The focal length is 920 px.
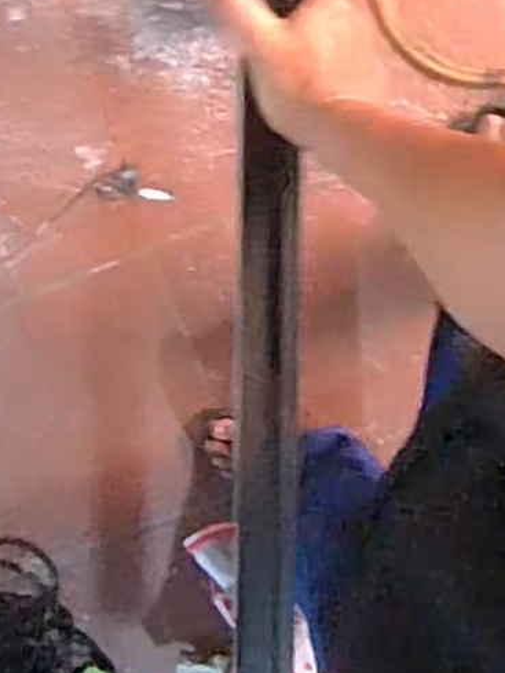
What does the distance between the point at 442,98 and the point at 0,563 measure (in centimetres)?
95.5

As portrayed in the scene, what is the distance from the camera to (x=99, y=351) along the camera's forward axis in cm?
137.3

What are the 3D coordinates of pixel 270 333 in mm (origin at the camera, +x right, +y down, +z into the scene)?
(12, -2, 622)

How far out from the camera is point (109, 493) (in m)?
1.41

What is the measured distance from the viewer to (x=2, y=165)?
1.31 meters

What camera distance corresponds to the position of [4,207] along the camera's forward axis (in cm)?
131.4

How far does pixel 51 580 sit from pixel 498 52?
1.02m

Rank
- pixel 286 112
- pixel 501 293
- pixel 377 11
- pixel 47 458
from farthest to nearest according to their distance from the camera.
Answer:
pixel 47 458
pixel 377 11
pixel 286 112
pixel 501 293

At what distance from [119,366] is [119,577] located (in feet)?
1.06

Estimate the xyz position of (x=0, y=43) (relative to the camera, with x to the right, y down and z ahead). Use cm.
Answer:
(-35.8, -41.7, 127.0)

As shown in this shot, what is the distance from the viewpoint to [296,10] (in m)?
0.56

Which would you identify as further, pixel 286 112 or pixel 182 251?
pixel 182 251

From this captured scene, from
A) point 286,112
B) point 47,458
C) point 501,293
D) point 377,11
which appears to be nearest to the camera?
point 501,293

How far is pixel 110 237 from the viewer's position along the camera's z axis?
1.33 meters

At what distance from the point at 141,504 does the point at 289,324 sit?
84.7 cm

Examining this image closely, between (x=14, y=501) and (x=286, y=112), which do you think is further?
(x=14, y=501)

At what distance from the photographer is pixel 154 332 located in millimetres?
1368

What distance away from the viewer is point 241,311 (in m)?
0.61

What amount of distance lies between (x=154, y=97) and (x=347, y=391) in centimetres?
51.8

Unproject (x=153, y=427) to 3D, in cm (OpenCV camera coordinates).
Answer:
(-15.1, 13.7, 139.4)

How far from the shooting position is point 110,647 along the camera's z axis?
143.6cm

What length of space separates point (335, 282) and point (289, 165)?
0.76 m
